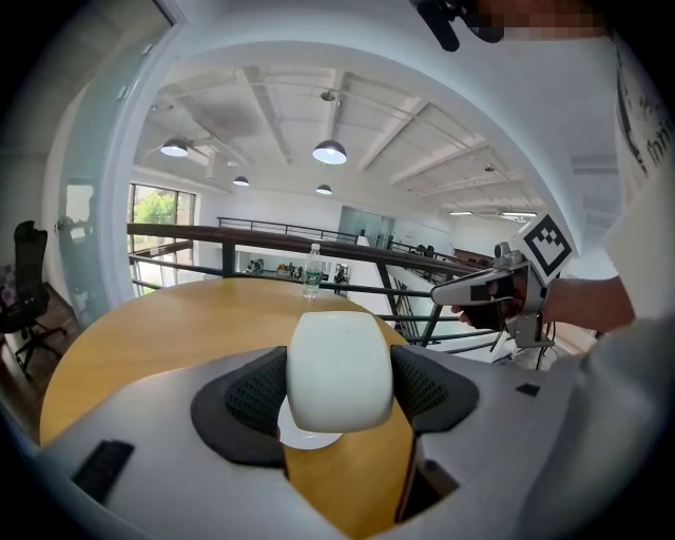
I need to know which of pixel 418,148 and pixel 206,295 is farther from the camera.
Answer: Pixel 418,148.
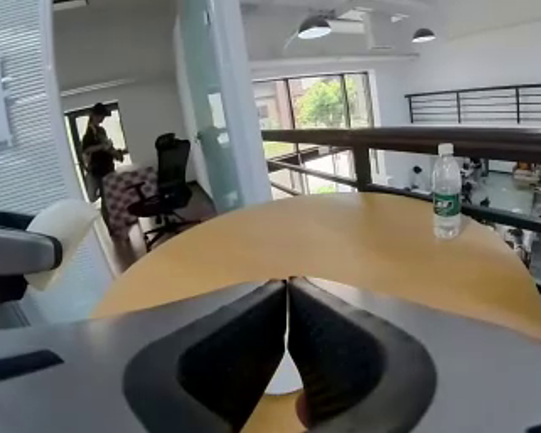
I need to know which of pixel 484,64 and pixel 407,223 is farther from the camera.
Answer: Pixel 484,64.
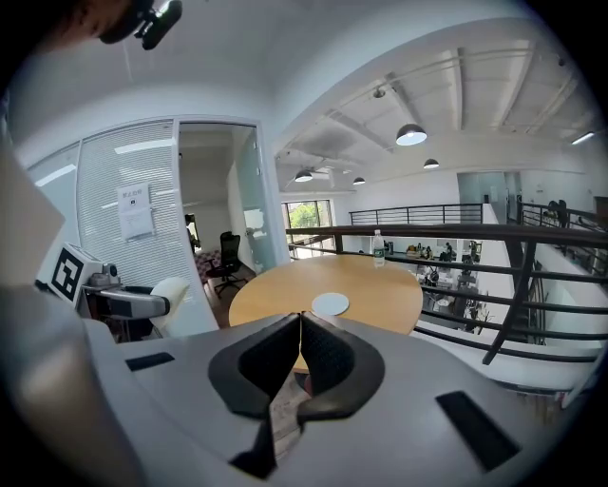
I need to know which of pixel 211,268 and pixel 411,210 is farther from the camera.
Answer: Pixel 411,210.
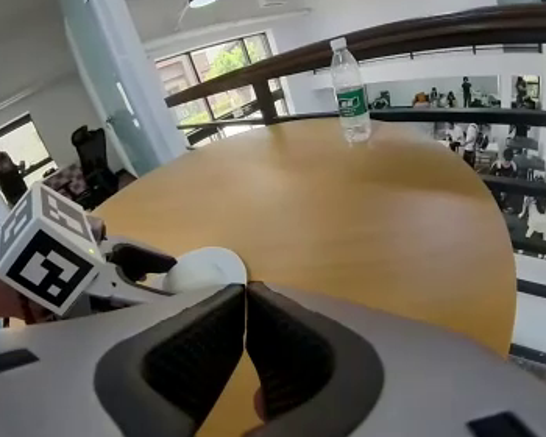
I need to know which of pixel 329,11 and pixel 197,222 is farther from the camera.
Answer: Pixel 329,11.
